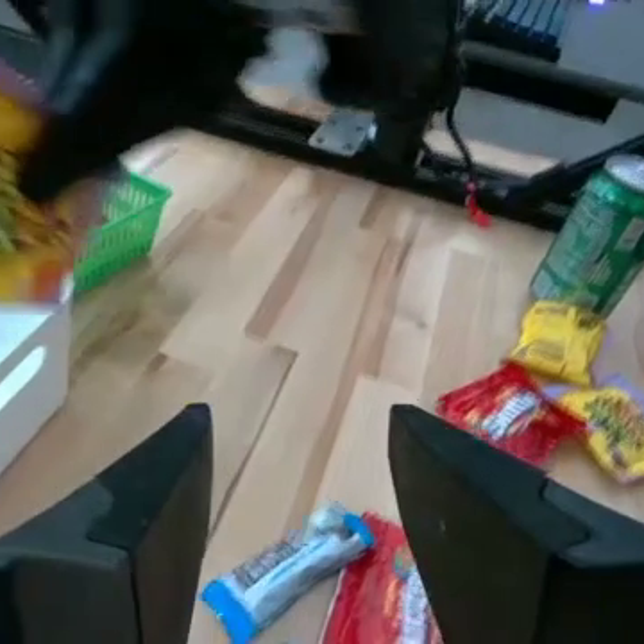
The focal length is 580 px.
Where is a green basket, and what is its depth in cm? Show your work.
Position in the image: (120, 242)
Edges: (100, 284), (150, 181)
Size in the image = √((150 − 100)² + (284 − 181)²) = 114 px
Actual size ≈ 8.9 cm
Depth = focal length × actual size / size in the image = 580 × 8.9 / 114 = 45.3 cm
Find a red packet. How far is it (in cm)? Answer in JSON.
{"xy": [498, 408], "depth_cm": 37.4}
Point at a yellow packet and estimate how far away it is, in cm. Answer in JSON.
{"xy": [560, 333], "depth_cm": 42.8}
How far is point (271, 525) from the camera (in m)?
0.310
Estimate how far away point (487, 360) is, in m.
0.426
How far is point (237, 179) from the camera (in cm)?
58.2
